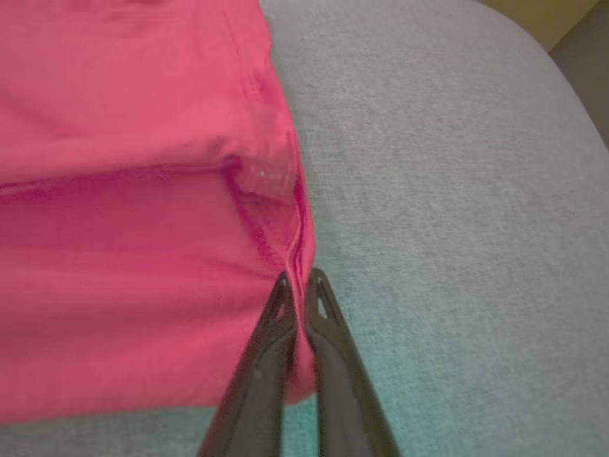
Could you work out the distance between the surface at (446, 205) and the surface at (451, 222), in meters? 0.010
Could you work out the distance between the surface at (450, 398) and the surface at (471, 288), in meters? 0.051
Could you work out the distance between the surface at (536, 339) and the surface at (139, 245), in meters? 0.181
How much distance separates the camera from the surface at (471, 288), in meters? 0.148
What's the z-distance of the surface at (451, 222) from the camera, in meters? 0.160
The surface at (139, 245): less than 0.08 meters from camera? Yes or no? No
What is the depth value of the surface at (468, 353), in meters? 0.135
